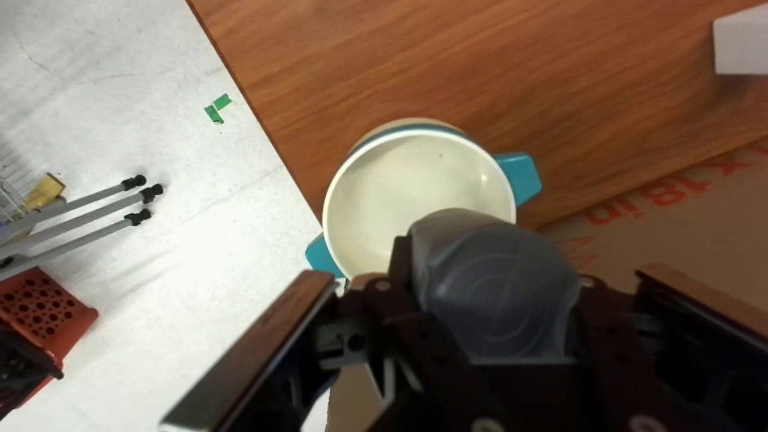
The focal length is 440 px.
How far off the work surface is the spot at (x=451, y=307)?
Roughly 227 mm
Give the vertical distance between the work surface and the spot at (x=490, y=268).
Roughly 220 mm
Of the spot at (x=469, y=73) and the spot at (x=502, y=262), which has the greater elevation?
The spot at (x=502, y=262)
